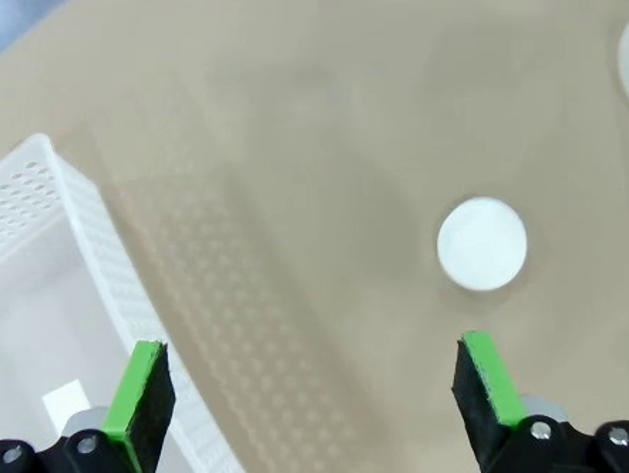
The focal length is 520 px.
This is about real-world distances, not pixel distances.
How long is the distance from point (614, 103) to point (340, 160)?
196 millimetres

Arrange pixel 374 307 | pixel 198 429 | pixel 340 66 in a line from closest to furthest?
pixel 198 429 → pixel 374 307 → pixel 340 66

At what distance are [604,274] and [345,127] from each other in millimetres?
193

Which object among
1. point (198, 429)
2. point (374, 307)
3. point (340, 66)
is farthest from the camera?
point (340, 66)

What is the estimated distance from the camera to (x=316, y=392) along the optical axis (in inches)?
11.88

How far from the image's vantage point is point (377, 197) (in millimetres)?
314

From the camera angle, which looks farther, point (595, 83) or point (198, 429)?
point (595, 83)

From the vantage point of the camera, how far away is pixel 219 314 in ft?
1.029

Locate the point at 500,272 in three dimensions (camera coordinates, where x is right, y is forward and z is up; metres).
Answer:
(0.110, 0.294, -0.022)

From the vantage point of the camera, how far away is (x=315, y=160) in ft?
1.053

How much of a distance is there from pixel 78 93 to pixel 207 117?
0.108m

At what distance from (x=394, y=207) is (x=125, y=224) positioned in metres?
0.176

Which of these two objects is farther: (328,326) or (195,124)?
(195,124)

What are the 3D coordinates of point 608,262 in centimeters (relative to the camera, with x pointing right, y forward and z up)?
(18.8, 29.4, -1.9)

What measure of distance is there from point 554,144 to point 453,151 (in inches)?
2.74

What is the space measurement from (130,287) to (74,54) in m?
0.190

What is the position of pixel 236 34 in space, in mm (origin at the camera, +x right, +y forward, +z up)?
(-55, 339, 140)

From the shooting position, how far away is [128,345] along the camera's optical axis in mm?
243

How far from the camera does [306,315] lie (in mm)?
309

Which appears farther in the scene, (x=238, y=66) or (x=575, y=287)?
(x=238, y=66)

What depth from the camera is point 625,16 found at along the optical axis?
1.029 feet

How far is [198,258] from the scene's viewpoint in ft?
1.048

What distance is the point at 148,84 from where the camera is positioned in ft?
1.116
